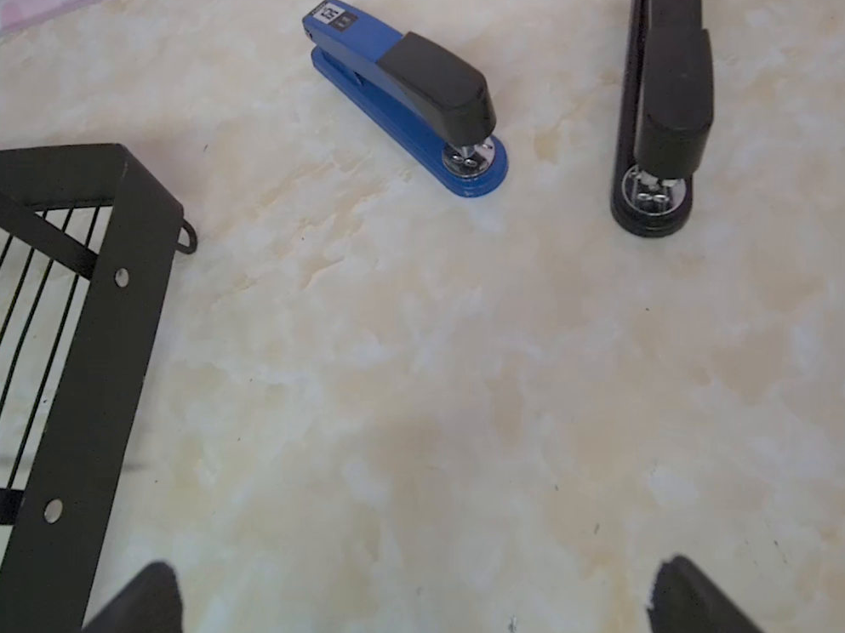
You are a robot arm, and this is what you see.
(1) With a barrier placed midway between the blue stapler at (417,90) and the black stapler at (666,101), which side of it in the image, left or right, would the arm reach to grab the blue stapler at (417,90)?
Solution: left
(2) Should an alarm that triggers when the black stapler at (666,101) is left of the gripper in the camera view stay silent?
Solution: yes
